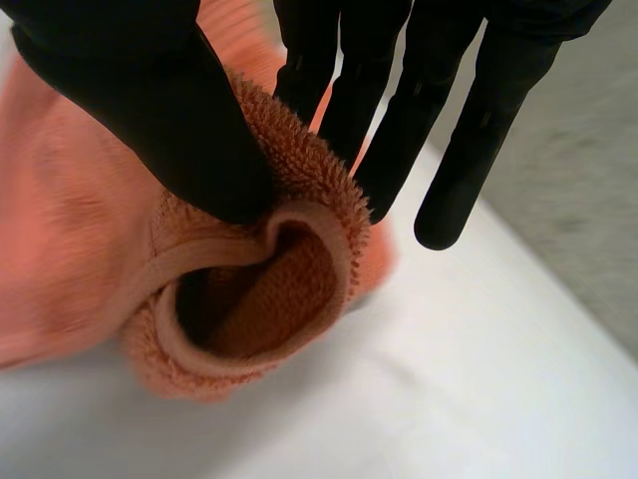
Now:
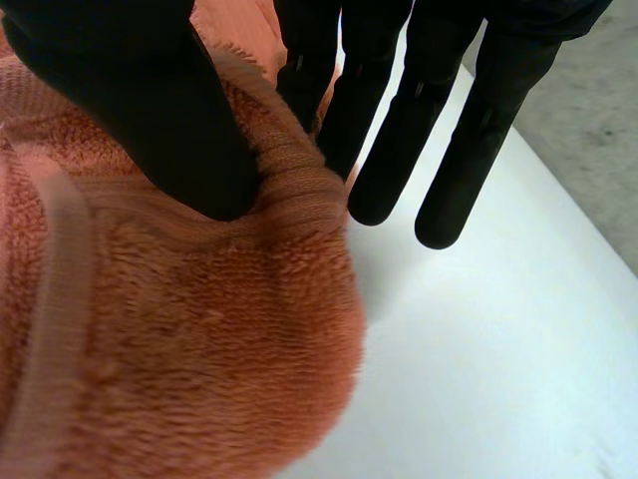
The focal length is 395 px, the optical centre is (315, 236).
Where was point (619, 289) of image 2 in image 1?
[598, 358]
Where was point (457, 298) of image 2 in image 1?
[497, 402]
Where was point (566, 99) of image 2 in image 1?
[527, 194]
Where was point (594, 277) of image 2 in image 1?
[579, 352]
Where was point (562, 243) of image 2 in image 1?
[550, 326]
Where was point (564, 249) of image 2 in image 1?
[552, 332]
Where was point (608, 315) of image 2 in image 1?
[597, 387]
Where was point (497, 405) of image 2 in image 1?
out of view
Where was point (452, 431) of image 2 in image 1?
out of view
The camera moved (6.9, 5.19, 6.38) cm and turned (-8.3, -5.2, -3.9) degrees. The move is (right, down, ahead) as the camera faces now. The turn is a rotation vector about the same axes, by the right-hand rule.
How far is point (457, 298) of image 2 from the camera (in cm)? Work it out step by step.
Match in image 1: (497, 402)
Lens distortion: small
With the camera's turn undone = (497, 402) rotated by (8.3, 5.2, 3.9) degrees = (522, 357)
Disparity in x = 522 − 457 = 65 px
Pixels from centre = 522 − 315 = 207 px
Depth = (focal length × move right − pixels from centre × move ahead) ÷ disparity = (395 × 6.9 − 207 × 6.38) ÷ 65 = (2725.5 − 1320.66) ÷ 65 = 1404.84 ÷ 65 = 21.6 cm
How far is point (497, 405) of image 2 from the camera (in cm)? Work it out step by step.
Match in image 1: out of view, so can't triangulate
Estimated depth ≈ 18.4 cm
